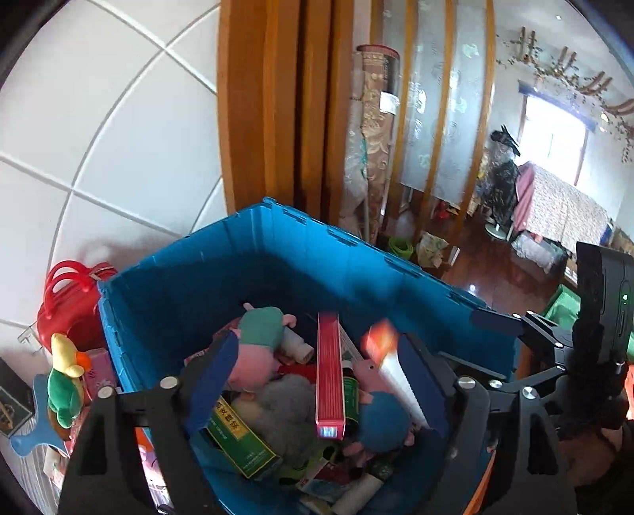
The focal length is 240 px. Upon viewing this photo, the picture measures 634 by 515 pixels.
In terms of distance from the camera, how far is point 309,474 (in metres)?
0.309

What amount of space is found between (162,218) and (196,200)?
0.360 ft

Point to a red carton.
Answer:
[330, 376]

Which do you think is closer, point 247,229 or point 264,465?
point 264,465

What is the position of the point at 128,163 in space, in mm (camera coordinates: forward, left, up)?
(423, 464, 254)

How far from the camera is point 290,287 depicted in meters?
0.581

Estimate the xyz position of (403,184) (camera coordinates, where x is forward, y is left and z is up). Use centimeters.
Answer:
(131.3, -50.3, 48.3)

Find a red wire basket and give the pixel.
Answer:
(67, 293)

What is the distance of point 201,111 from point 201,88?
64mm

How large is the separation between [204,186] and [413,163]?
3.647 ft

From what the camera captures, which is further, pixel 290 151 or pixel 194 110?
pixel 290 151

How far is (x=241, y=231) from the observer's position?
1.672ft

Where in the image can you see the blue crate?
(190, 277)

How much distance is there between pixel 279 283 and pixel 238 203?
243 mm

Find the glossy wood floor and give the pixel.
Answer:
(495, 281)

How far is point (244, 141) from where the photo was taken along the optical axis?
0.534 metres

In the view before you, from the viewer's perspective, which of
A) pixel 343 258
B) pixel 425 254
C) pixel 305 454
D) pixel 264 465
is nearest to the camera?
pixel 264 465

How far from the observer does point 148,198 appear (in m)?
0.508

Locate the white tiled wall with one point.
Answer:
(99, 139)

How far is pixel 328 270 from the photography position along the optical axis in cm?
48.2

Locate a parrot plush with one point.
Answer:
(63, 380)

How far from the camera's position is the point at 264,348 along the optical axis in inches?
15.52

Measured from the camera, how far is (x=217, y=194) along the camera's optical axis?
640mm
